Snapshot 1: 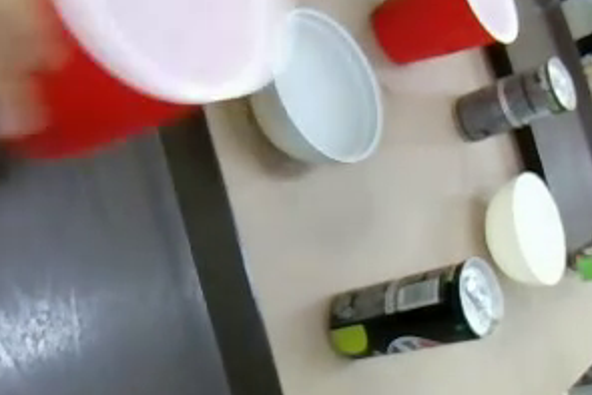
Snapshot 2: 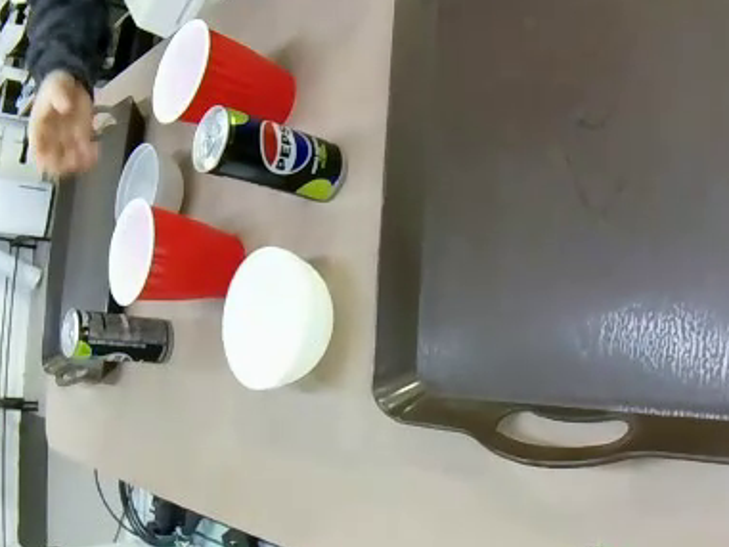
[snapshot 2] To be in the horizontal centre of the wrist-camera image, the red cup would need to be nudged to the right.
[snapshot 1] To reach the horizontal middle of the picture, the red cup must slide left.
